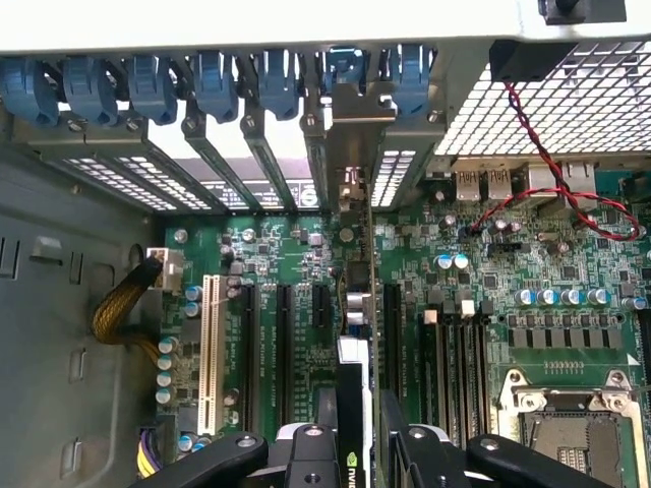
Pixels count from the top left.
Euclidean the surface at 393,230–the surface at 213,414 - 0.144m
Euclidean the surface at 533,305–the surface at 68,222 - 0.240m
Euclidean the surface at 336,261–the surface at 123,283 - 0.114m
the surface at 213,414 distance to camera - 0.215m
larger camera distance the surface at 123,283 or the surface at 393,230 - The surface at 393,230
lens-to-surface at 68,222 distance - 0.169m
the surface at 543,386 distance from lens - 0.220m
